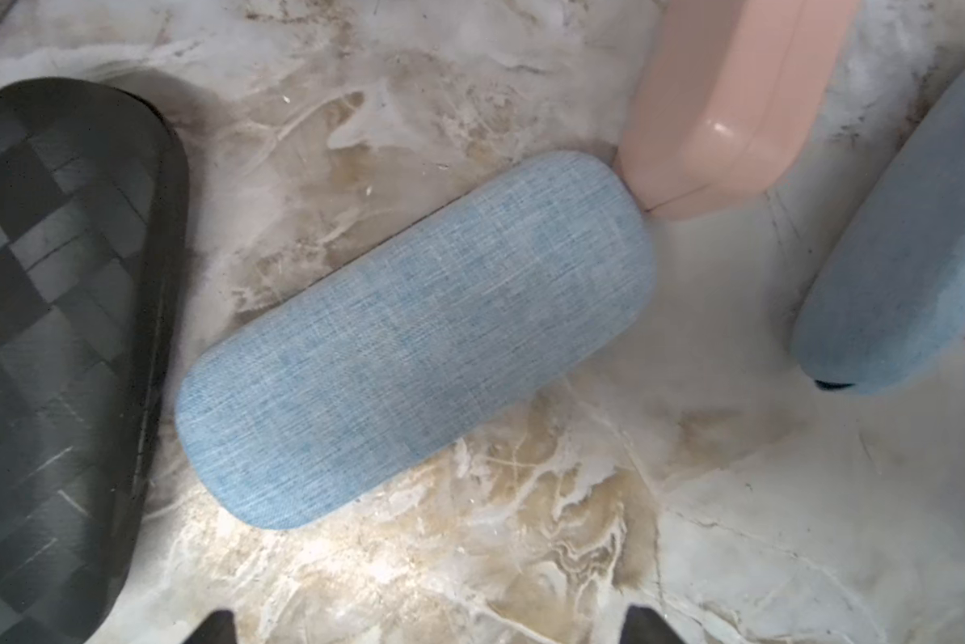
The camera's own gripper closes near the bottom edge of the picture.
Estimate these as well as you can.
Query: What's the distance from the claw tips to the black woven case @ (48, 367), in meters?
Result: 0.125 m
